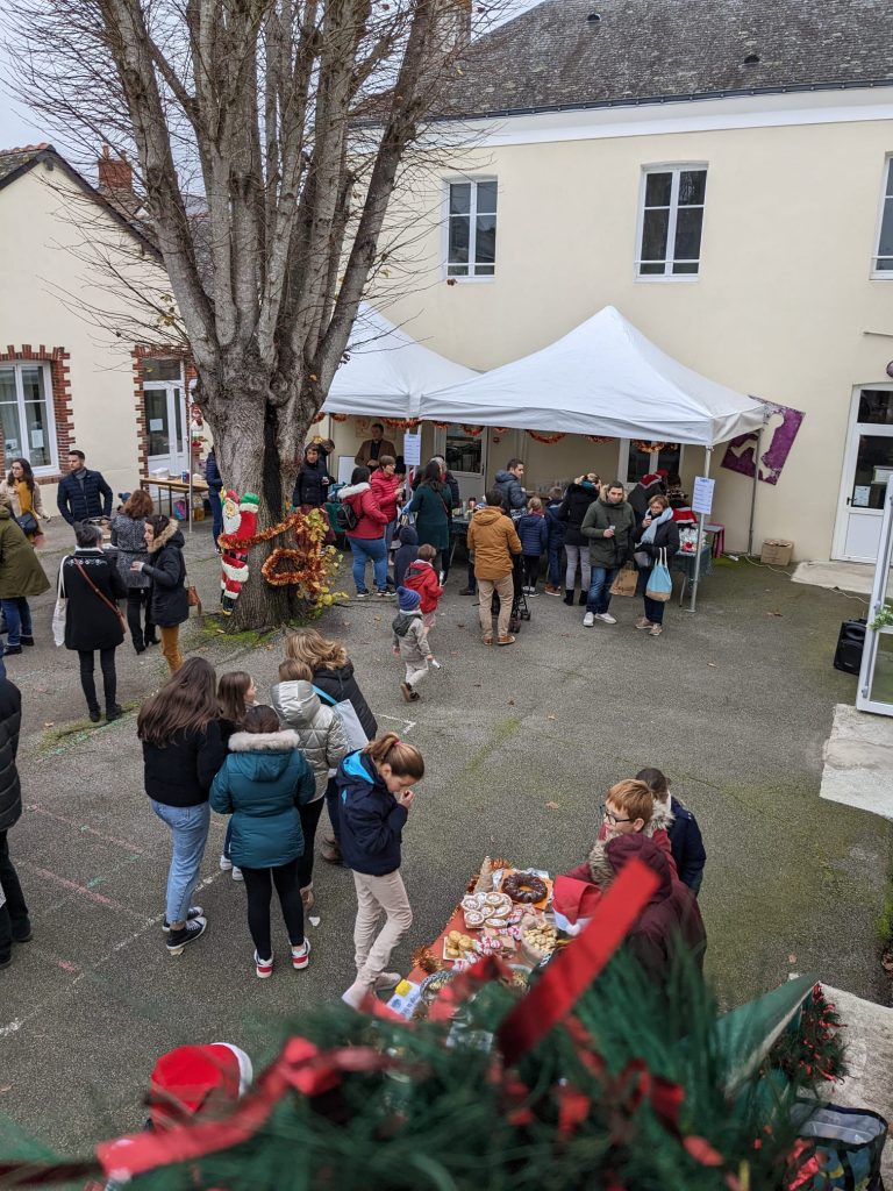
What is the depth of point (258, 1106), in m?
0.91
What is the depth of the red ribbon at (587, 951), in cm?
92.8
